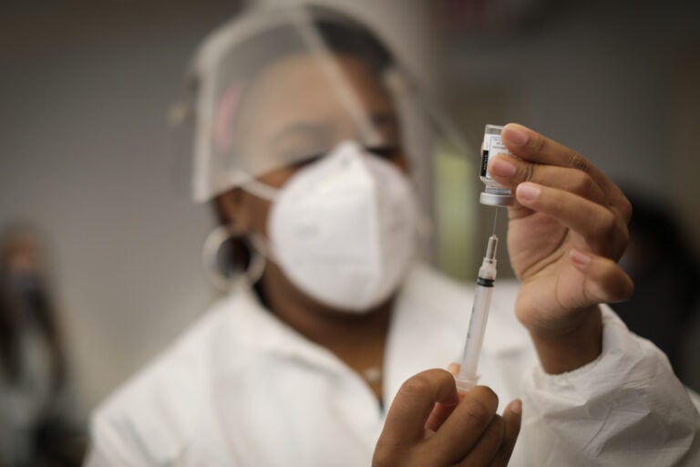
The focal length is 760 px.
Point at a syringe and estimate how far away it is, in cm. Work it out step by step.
Location: (478, 318)
Edge pixels: (461, 393), (494, 234)
Span in the image = sqrt((494 - 461)^2 + (393 - 234)^2) = 162 px
Real span: about 8.9 cm
Depth = focal length * real span / span in the image = 760 * 8.9 / 162 = 41.8 cm
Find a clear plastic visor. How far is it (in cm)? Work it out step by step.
Location: (299, 99)
Edge pixels: (195, 103), (417, 96)
Span in the image = sqrt((417 - 195)^2 + (103 - 96)^2) = 222 px
Real span: about 19.0 cm
Depth = focal length * real span / span in the image = 760 * 19.0 / 222 = 65.0 cm
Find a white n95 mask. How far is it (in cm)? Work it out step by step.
Location: (344, 228)
Edge pixels: (341, 308), (350, 142)
Span in the image = sqrt((350 - 341)^2 + (308 - 142)^2) = 166 px
Real span: about 13.4 cm
Depth = focal length * real span / span in the image = 760 * 13.4 / 166 = 61.3 cm
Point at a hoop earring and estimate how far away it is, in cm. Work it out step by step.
Location: (213, 260)
Edge pixels: (207, 235), (252, 285)
Span in the image = sqrt((252 - 207)^2 + (285 - 235)^2) = 67 px
Real span: about 6.4 cm
Depth = focal length * real span / span in the image = 760 * 6.4 / 67 = 72.6 cm
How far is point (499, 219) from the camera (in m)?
0.421
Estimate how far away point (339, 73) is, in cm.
64.9
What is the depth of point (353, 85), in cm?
65.0
